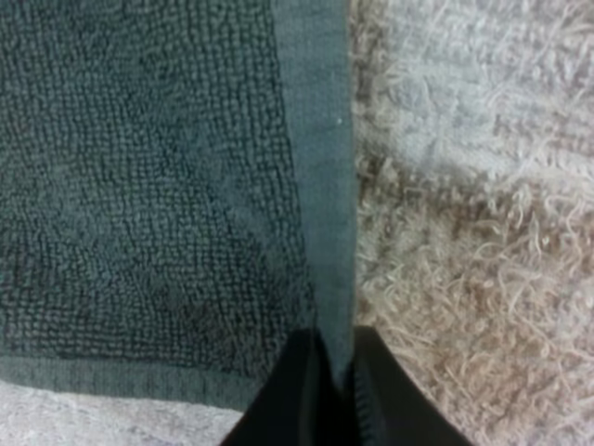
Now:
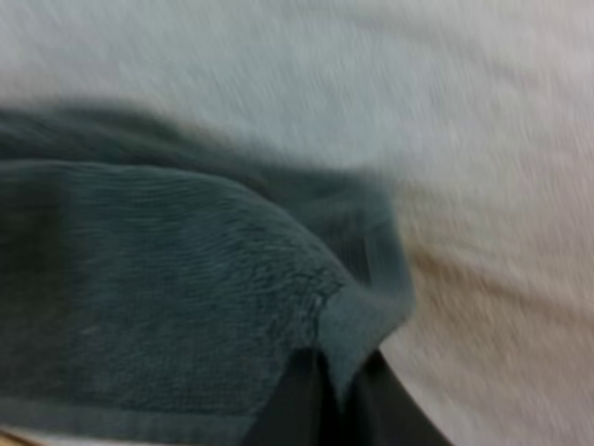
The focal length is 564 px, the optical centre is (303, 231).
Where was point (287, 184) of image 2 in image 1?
out of view
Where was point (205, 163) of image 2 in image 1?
out of view
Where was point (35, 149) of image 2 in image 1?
out of view
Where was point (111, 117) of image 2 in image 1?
out of view
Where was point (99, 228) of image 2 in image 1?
out of view
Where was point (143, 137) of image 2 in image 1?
out of view
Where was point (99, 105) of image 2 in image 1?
out of view
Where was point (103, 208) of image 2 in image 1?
out of view
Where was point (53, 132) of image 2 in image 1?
out of view
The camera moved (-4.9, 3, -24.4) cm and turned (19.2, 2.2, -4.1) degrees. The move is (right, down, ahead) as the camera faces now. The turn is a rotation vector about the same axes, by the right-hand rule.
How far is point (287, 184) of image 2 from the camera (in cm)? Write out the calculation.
In image 1: out of view, so can't triangulate
Estimated depth ≈ 34.4 cm
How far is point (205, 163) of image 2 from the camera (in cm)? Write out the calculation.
In image 1: out of view, so can't triangulate
Estimated depth ≈ 35.3 cm
